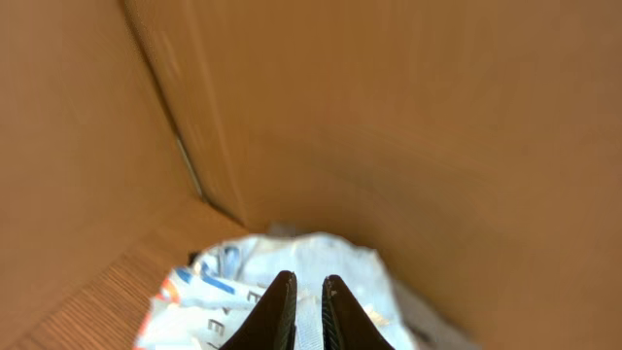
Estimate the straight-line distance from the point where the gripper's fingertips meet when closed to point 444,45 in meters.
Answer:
0.157

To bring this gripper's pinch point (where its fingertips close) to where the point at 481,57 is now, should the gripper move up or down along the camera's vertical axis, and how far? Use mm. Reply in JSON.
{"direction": "up", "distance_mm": 99}

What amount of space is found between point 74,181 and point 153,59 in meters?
0.164

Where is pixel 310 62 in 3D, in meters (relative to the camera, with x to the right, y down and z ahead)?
(-0.001, -0.085, 0.235)

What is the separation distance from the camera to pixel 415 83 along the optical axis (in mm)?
203

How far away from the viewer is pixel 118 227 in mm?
434

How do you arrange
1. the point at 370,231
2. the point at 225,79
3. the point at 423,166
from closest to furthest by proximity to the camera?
the point at 423,166, the point at 225,79, the point at 370,231

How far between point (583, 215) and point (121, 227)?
504 millimetres

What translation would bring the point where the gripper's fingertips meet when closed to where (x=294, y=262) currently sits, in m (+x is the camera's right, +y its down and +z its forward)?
(-0.016, 0.049, 0.209)

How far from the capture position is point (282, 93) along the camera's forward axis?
0.888 ft

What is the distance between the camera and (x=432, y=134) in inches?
8.68

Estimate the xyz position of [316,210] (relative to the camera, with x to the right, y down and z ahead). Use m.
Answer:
(0.005, 0.039, 0.357)

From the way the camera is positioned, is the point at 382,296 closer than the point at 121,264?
Yes

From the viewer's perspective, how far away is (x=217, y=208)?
1.715ft

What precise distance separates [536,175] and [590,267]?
0.286 ft

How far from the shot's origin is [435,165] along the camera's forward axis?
9.30 inches

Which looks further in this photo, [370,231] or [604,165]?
[370,231]

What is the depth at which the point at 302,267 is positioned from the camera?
0.300 meters

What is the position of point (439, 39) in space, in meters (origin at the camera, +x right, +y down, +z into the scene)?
(0.072, -0.078, 0.178)

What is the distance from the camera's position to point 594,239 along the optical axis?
20.7cm

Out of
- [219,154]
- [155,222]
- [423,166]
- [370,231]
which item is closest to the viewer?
[423,166]

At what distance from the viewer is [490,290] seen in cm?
28.9

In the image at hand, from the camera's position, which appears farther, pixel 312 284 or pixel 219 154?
pixel 219 154

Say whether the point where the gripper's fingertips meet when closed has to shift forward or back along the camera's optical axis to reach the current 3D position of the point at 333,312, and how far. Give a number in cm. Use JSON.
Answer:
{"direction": "back", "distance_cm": 2.6}

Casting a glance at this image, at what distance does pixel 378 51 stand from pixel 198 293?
0.804 ft

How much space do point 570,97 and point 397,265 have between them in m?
0.228

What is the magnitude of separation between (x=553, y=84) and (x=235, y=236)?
0.434 m
